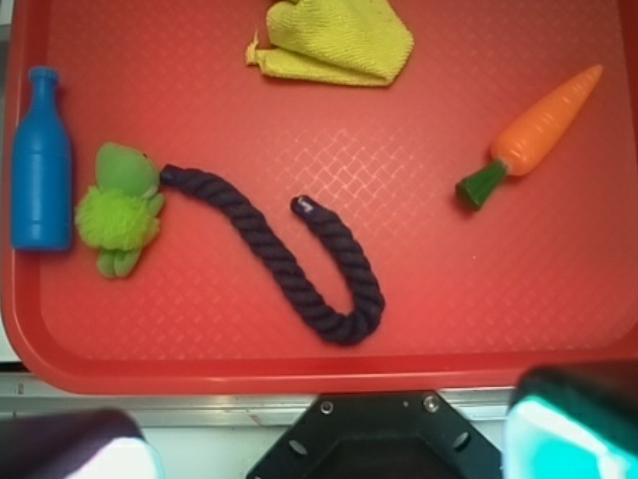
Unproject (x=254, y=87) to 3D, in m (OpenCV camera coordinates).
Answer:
(-0.040, -0.095, 0.301)

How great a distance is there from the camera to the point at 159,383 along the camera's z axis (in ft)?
0.890

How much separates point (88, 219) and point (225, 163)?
0.084 meters

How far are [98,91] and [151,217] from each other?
9.5 cm

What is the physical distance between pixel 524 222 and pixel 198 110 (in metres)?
0.213

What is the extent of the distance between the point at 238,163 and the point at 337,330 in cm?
11.8

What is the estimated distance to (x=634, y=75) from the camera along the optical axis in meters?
0.289

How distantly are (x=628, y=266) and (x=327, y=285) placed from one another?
0.187m

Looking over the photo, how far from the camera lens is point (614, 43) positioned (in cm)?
29.6

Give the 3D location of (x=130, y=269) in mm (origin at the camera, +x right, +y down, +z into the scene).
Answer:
(-112, 18, 284)

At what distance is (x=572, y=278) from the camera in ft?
0.922

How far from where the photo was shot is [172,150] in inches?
11.72

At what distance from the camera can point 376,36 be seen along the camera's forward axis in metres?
0.284

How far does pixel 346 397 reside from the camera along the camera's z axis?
0.873 ft

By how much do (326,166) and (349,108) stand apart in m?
0.039

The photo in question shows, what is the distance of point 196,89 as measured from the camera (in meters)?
0.302

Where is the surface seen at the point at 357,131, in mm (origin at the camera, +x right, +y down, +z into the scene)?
(24, -66, 295)

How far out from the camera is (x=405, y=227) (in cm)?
28.8
